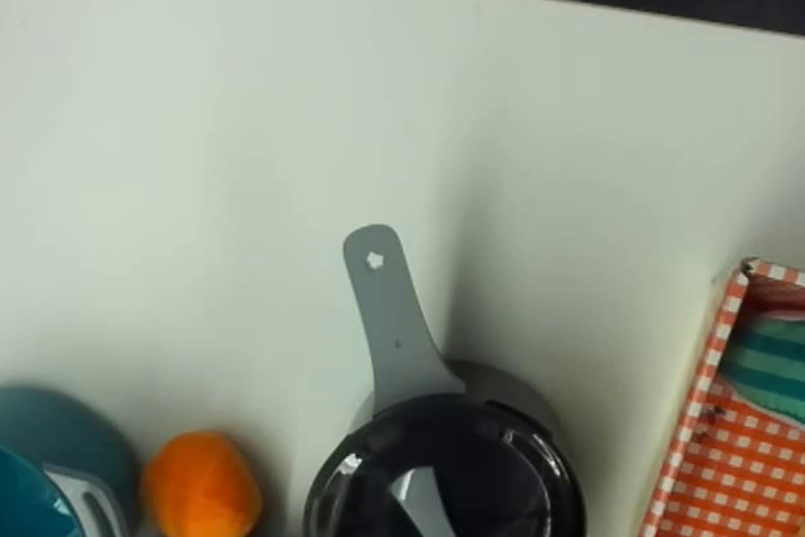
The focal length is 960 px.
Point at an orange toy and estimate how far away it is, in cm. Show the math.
Position in the image: (201, 495)
Endpoints: (159, 524), (244, 460)
Size in pixels = √((244 − 159)² + (524 − 460)²) = 106 px
Actual size ≈ 4.9 cm
Depth = focal length × actual size / size in pixels = 960 × 4.9 / 106 = 44.4 cm
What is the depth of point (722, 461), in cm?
46.1
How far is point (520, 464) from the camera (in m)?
0.38
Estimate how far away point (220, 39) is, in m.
0.42
